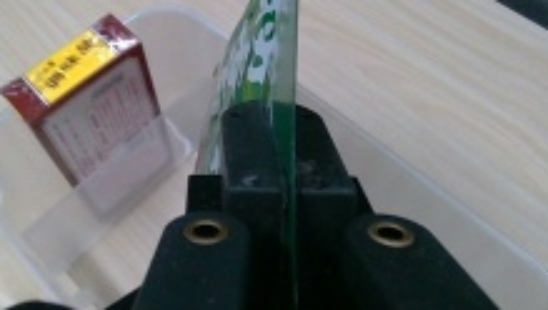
[request] How far from the camera would you say the spot at (376, 78) is?
Options: 21.9 centimeters | 37.2 centimeters | 12.9 centimeters
[reply] 37.2 centimeters
[request] Report the depth value at the red box at pixel (96, 113).
Options: 15.3 centimeters | 36.5 centimeters | 23.6 centimeters | 9.9 centimeters
[reply] 23.6 centimeters
[request] Would you say the spot at (18, 183) sits under 10 centimeters away from the camera?
Options: Yes | No
[reply] No
[request] Is the spot at (461, 83) less than 80 centimeters away from where the picture was taken?
Options: No | Yes
[reply] Yes
[request] How much distance separates the camera from the spot at (151, 93)?
Options: 26.1 centimeters | 44.9 centimeters
[reply] 26.1 centimeters
